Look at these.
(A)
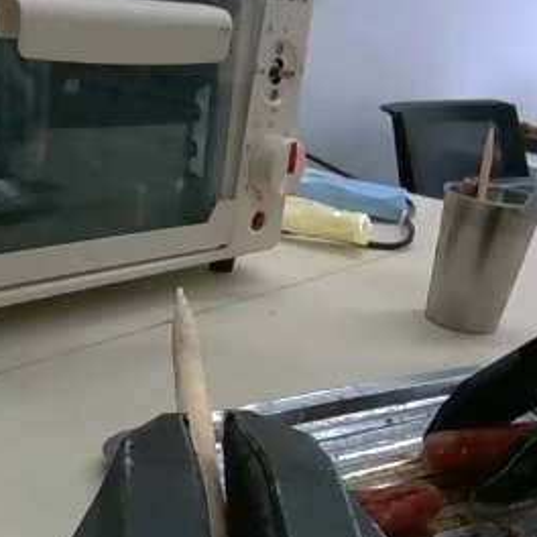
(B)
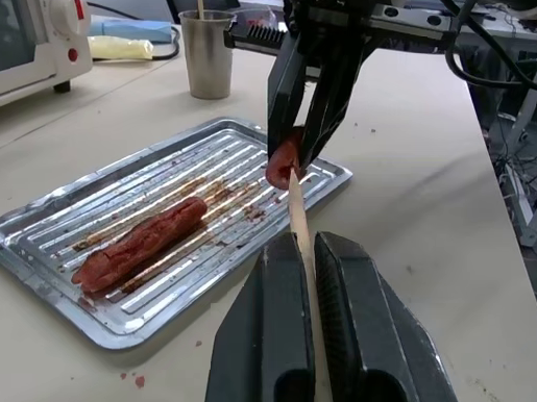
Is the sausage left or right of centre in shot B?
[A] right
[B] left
[B] left
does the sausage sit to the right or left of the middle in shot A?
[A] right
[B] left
[A] right
